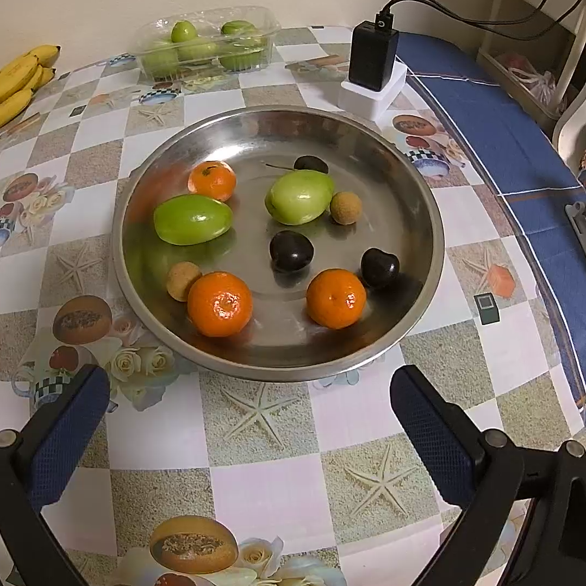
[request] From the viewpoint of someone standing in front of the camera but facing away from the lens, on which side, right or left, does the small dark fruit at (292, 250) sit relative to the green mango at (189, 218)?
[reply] right
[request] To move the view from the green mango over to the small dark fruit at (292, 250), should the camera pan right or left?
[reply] right
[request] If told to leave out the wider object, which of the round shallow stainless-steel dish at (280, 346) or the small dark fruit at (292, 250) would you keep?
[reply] the small dark fruit
